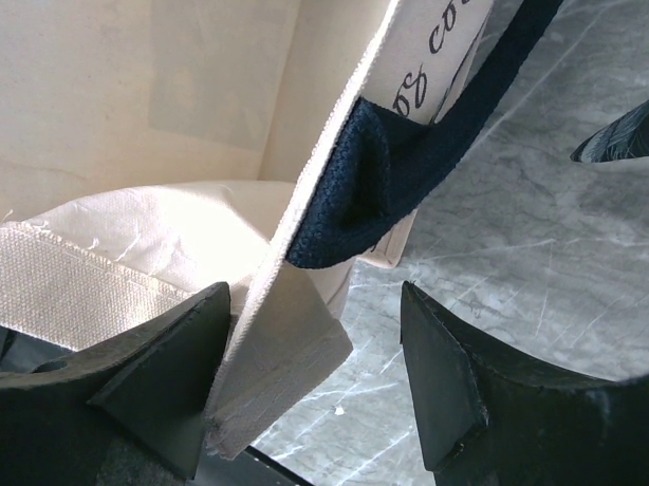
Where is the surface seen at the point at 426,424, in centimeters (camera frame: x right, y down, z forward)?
(2.7, 4.8, 10.9)

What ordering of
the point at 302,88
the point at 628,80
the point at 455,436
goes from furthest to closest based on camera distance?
the point at 302,88
the point at 628,80
the point at 455,436

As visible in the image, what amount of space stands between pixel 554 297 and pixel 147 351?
0.279 metres

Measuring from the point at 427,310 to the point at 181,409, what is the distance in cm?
6.8

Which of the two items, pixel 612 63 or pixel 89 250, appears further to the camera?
pixel 612 63

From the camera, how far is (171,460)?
9.6 centimetres

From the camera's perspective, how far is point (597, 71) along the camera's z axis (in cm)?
26.4

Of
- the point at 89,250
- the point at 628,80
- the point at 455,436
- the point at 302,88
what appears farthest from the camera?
the point at 302,88

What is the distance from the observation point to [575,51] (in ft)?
0.874

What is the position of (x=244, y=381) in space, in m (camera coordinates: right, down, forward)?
(-0.024, 0.041, 0.123)

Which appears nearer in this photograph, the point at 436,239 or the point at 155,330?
the point at 155,330

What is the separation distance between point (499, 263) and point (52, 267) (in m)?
0.264

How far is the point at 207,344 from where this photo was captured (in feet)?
0.401

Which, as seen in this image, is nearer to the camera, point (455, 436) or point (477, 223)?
point (455, 436)

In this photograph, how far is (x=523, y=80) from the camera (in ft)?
0.906

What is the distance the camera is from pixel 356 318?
1.070ft

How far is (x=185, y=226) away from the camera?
0.565ft

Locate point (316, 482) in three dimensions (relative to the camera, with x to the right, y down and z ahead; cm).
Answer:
(-0.7, 20.3, 35.1)

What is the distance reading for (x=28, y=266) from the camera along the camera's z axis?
0.474 feet

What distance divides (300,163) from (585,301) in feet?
0.738

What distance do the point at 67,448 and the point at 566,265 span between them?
29.9cm

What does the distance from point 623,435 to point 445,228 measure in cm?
26.8

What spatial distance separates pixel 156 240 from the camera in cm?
16.6
